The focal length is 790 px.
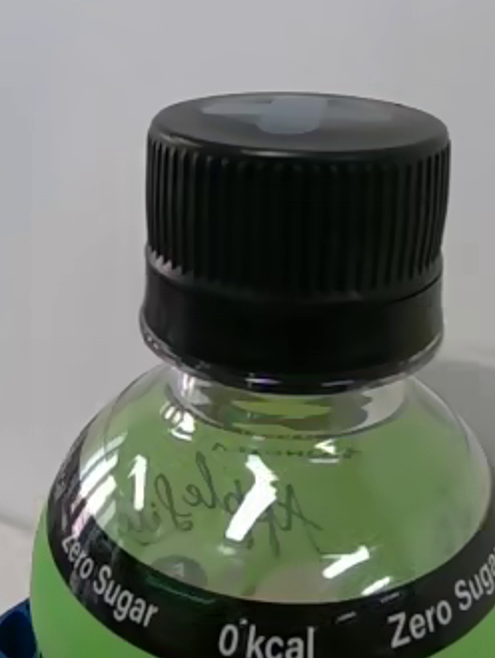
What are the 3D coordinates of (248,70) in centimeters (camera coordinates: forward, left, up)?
(47.5, -0.1, 15.6)

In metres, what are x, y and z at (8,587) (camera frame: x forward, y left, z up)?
(0.616, 0.189, -0.205)

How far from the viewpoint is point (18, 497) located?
0.709 meters

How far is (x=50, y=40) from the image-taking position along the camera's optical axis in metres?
0.559

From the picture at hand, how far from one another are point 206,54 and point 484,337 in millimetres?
243

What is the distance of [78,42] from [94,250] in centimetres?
14.6

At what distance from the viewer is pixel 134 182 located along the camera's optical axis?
1.808 ft

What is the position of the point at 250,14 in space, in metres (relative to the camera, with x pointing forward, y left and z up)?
(0.465, -0.002, 0.186)

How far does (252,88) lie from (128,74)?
0.100m

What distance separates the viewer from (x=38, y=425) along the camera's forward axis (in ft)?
2.196

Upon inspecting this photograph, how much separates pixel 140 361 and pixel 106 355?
3.5 centimetres

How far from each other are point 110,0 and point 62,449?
355 millimetres

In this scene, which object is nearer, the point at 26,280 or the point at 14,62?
the point at 14,62

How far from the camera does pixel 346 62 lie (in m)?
0.439

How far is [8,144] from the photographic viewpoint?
60.9 centimetres

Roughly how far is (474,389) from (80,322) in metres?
0.319

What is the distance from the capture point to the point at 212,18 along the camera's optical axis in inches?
18.94

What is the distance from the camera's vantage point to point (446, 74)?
409 millimetres

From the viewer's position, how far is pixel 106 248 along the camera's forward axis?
579 mm
